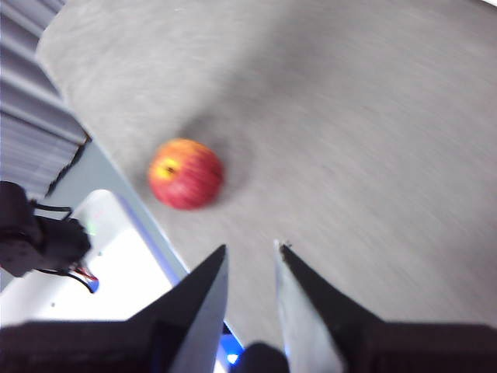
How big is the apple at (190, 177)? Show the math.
Real size ≈ 7.3 cm
Opposite edges: (153, 159), (218, 191)
Size in the image = sqrt((218 - 153)^2 + (191 - 159)^2) = 72 px
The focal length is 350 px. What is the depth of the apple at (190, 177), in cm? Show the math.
Depth = focal length * real size / size in the image = 350 * 7.3 / 72 = 35.5 cm
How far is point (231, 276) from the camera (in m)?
0.363
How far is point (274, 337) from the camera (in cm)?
33.0
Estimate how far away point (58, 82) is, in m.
0.569
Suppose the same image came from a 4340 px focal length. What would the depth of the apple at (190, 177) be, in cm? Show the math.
Depth = focal length * real size / size in the image = 4340 * 7.3 / 72 = 440.0 cm
